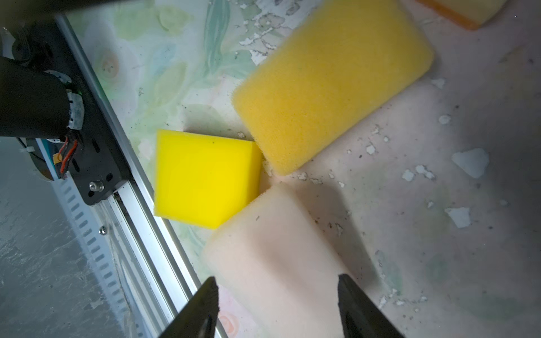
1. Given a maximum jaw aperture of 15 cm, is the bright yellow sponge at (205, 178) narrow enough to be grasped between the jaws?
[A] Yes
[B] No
[A] Yes
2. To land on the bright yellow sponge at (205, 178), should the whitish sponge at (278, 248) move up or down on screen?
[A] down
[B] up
[B] up
